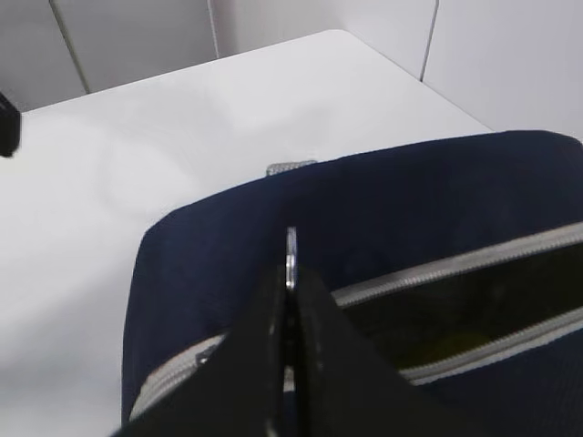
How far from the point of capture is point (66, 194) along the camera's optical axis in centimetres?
49.4

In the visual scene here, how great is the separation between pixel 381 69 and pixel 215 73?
0.812ft

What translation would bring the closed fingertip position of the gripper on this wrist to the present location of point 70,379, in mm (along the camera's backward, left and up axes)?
(-229, 172, -112)

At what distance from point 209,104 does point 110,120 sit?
131 millimetres

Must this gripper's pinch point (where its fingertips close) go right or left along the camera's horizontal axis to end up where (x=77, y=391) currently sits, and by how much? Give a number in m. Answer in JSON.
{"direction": "left", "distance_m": 0.163}

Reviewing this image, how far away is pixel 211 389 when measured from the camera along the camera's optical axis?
0.220 ft

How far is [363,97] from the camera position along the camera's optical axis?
61.7 cm

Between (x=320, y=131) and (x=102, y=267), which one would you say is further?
(x=320, y=131)

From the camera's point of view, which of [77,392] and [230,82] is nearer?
[77,392]

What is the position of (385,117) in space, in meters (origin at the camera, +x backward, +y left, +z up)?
(-0.585, -0.121, 0.110)

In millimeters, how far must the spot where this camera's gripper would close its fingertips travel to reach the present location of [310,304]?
27

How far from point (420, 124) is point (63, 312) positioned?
0.45 metres

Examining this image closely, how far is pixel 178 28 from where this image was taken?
113.5cm

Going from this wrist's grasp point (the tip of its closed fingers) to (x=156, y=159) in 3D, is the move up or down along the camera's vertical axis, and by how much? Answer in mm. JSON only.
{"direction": "up", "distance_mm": 76}

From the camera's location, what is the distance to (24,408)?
0.34m

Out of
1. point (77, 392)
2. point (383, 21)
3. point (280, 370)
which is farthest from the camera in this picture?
point (383, 21)

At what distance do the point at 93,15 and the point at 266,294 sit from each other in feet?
3.46

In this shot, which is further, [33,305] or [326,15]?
[326,15]

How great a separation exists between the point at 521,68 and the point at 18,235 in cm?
55.2

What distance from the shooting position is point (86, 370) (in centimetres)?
35.5

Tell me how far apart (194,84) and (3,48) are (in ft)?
1.66

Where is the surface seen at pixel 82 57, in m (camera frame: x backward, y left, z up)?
(-1.000, 0.468, 0.320)

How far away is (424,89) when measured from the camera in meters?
0.63

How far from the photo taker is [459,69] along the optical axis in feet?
1.84

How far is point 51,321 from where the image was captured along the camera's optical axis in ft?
1.26

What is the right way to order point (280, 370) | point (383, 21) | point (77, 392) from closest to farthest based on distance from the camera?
point (280, 370) < point (77, 392) < point (383, 21)

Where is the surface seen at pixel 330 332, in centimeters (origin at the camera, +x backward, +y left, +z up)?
(-8.4, -0.7, -2.5)
